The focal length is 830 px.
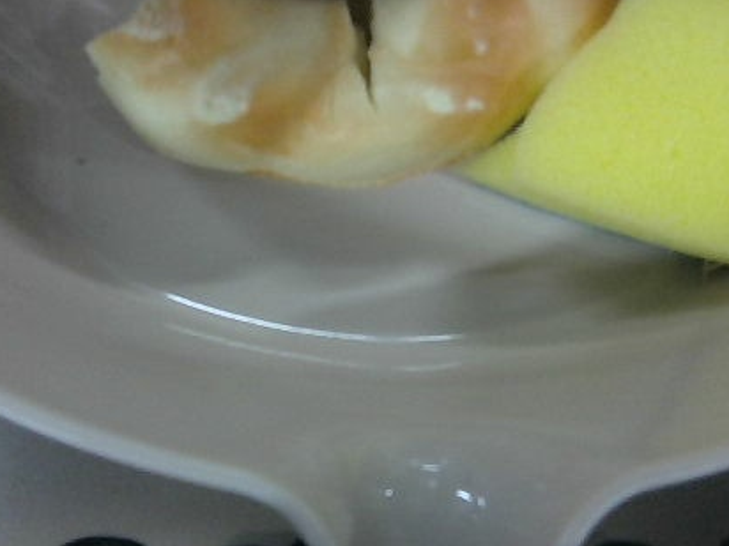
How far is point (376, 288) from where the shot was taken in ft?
0.552

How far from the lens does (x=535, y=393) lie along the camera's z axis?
0.152m

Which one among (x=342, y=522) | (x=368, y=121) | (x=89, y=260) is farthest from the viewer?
(x=89, y=260)

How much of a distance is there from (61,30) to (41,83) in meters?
0.011

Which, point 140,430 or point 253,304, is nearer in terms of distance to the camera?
point 140,430

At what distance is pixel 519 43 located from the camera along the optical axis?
0.446 ft

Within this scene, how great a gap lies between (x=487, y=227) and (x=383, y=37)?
0.154 ft

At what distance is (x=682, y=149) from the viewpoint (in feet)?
0.453

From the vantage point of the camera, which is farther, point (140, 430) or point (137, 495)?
point (137, 495)

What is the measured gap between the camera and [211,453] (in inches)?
5.08

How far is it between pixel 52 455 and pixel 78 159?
64mm

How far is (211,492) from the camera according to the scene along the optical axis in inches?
7.03

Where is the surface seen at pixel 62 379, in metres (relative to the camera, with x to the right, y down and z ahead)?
(-0.051, 0.018, 0.139)

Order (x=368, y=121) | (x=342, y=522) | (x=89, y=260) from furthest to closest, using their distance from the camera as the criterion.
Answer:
(x=89, y=260), (x=368, y=121), (x=342, y=522)

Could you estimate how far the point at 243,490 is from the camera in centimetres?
12.3

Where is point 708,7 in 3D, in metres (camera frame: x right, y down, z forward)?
(0.057, -0.044, 0.138)

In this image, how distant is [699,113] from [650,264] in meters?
0.038

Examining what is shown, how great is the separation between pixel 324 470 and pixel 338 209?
2.34 inches

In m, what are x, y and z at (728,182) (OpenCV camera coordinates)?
(0.060, -0.015, 0.138)

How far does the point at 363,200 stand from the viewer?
16.7 centimetres

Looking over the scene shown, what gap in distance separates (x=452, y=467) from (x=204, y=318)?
0.064 m

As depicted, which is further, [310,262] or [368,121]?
[310,262]

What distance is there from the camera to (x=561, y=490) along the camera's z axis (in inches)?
4.76
